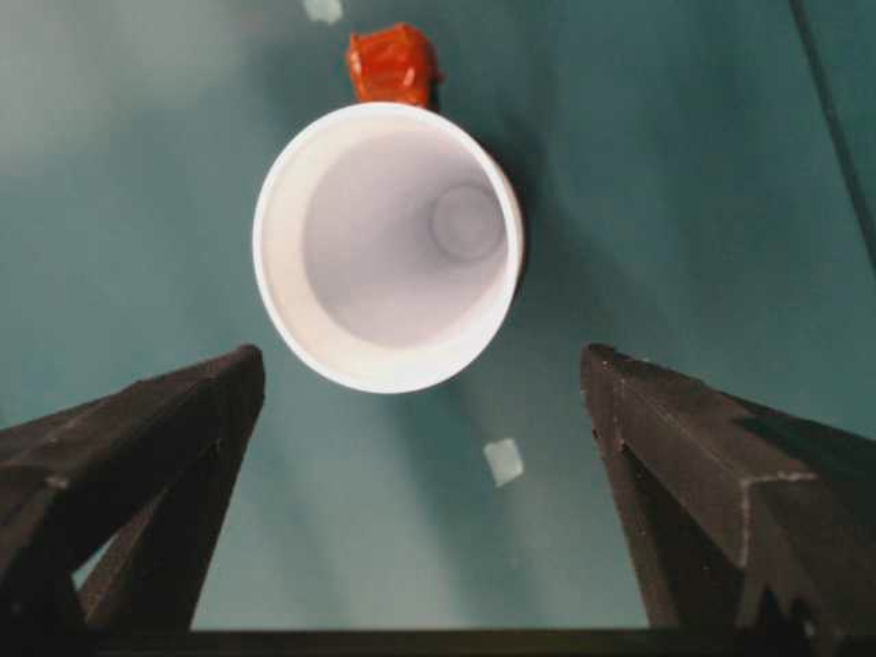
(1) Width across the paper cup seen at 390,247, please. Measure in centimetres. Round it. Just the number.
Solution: 8
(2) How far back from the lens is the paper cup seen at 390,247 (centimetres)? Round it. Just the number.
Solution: 30
